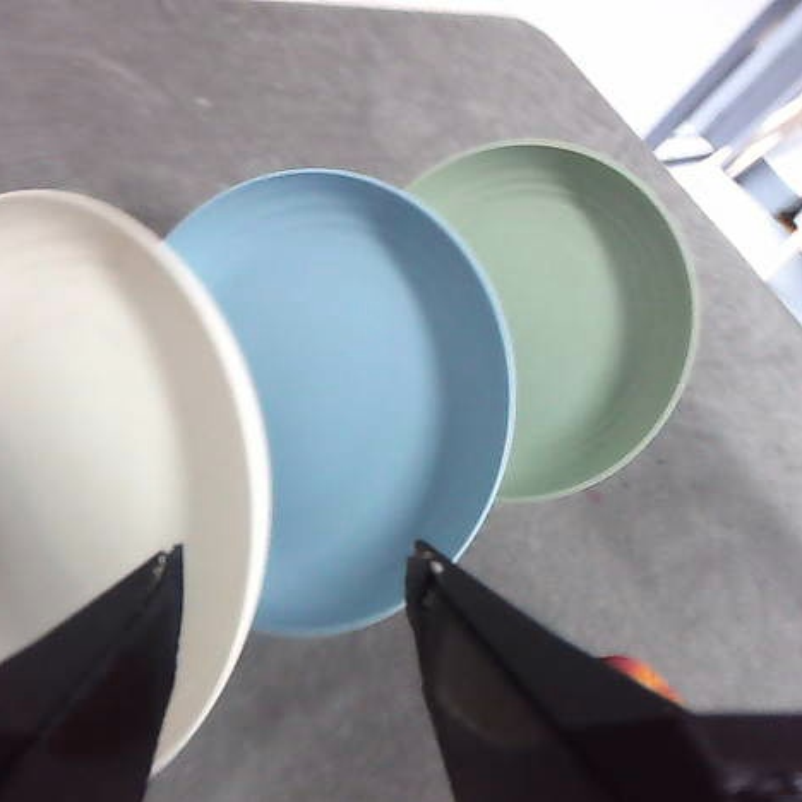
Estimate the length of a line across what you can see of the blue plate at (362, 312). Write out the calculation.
Real size ≈ 17.7 cm
Edges: (311, 171), (402, 575)
Size in the image = √((402 - 311)² + (575 - 171)²) = 414 px
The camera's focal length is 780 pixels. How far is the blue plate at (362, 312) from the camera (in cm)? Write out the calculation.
Distance = focal length × real size / size in the image = 780 × 17.7 / 414 = 33.3 cm
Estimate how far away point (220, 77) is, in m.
0.638
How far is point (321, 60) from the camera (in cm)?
71.8
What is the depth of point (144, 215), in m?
0.517
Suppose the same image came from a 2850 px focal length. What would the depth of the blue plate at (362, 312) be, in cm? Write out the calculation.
Distance = focal length × real size / size in the image = 2850 × 17.7 / 414 = 121.8 cm
